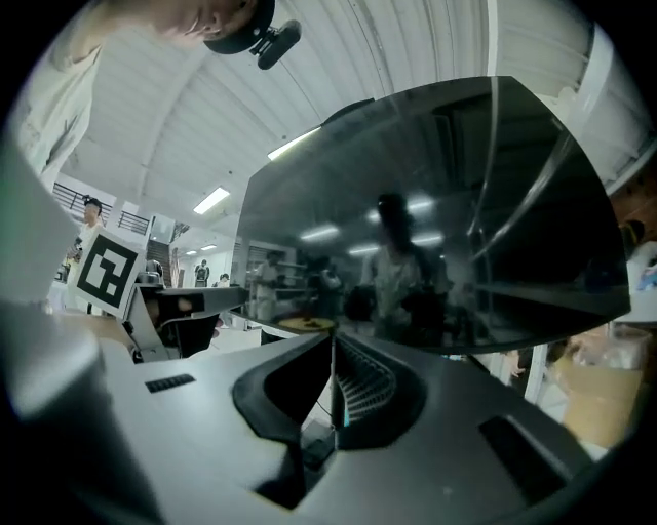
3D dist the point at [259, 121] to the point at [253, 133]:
0.20 m
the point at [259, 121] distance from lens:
1.32 m
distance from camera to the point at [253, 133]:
1.47 m
